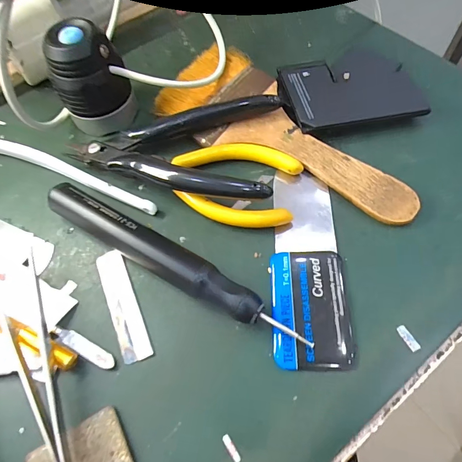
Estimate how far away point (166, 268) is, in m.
0.164
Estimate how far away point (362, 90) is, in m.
0.218
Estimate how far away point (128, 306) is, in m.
0.167
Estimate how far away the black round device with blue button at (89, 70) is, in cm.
20.3
